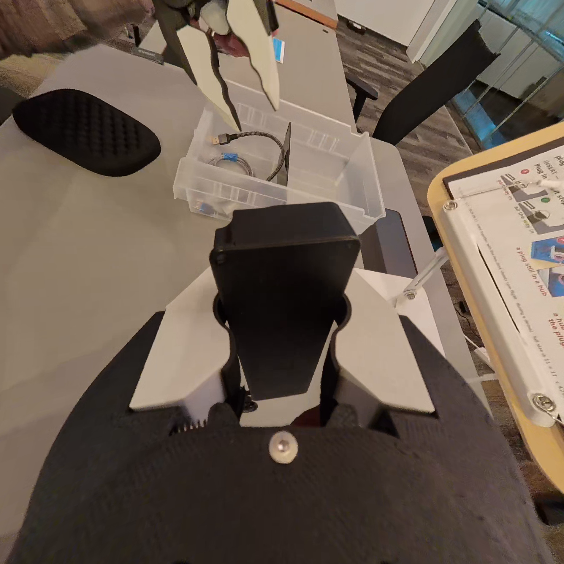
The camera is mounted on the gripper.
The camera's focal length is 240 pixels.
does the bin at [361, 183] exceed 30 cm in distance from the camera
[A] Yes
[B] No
A

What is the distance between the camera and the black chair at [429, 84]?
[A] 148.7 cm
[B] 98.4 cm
B

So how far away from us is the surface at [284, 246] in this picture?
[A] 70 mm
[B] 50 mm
A

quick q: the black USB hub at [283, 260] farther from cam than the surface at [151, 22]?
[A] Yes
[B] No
B

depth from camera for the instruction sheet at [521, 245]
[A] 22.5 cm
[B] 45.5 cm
A

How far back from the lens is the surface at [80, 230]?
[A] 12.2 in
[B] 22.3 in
A

